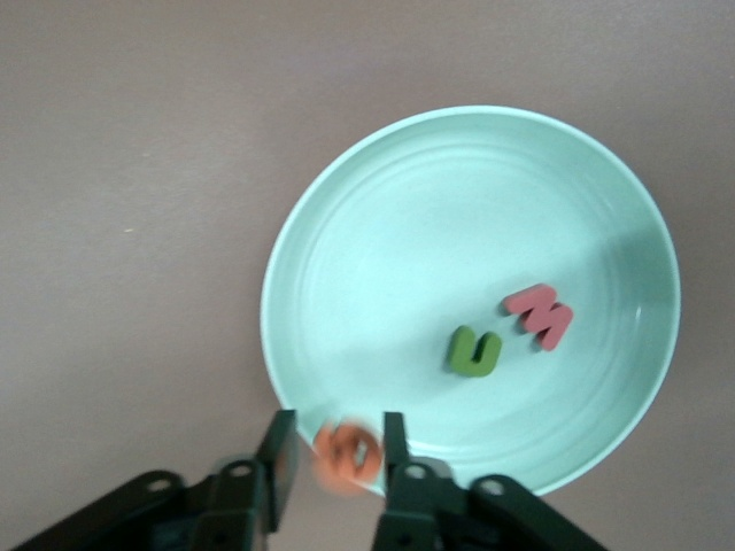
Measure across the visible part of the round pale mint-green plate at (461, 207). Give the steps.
Physical size ≈ 19.5 cm
Edge pixels: (279, 235), (673, 349)
Size in pixels = √((673 − 279)² + (349 − 235)²) = 410 px
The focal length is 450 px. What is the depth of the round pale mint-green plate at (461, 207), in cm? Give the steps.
Depth = focal length × physical size / size in pixels = 450 × 19.5 / 410 = 21.4 cm
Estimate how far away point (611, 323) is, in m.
0.227
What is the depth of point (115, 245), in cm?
23.2
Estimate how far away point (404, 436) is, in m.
0.138
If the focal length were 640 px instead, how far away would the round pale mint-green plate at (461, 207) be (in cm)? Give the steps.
Depth = focal length × physical size / size in pixels = 640 × 19.5 / 410 = 30.4 cm
